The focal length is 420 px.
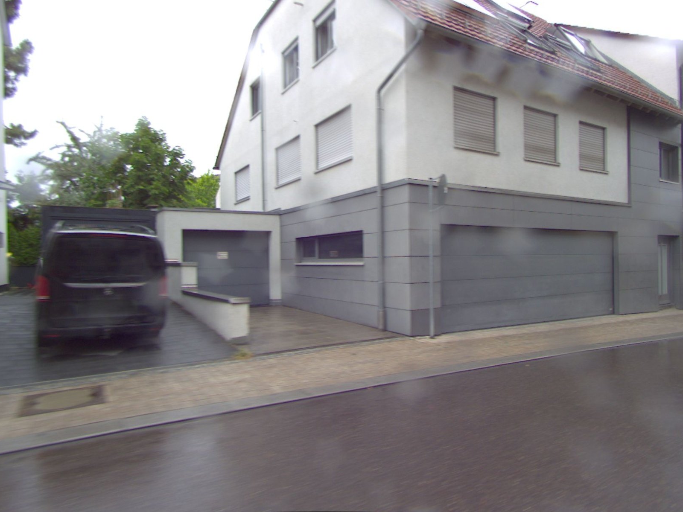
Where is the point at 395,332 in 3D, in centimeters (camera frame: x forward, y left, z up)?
(837, -105, -145)

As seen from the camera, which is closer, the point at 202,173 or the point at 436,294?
the point at 436,294

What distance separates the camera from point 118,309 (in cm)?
636

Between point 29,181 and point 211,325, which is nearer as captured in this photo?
point 211,325

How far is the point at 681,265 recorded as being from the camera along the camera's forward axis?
1506cm

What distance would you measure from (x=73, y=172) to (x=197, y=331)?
13082 mm

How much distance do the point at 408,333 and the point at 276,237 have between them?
20.9 ft

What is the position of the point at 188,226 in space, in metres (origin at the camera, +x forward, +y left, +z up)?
(11.79, 4.35, 0.81)

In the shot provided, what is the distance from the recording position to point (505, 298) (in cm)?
1003

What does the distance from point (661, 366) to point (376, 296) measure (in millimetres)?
11953

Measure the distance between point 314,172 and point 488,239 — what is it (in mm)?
4690

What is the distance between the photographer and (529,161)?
1041 centimetres

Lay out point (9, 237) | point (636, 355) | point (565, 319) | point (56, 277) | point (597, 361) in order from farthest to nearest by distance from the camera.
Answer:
point (9, 237)
point (636, 355)
point (597, 361)
point (565, 319)
point (56, 277)

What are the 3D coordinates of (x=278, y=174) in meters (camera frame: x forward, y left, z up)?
(13.35, 2.03, 2.49)

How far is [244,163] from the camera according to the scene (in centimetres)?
1599

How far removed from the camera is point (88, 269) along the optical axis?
242 inches

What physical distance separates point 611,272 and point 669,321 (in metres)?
1.98

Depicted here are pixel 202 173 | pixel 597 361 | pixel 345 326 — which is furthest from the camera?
pixel 202 173

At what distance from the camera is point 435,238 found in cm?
853

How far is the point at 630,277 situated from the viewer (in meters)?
13.1

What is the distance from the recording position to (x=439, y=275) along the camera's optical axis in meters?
8.84

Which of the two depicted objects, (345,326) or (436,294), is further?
(345,326)

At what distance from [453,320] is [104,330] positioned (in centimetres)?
658
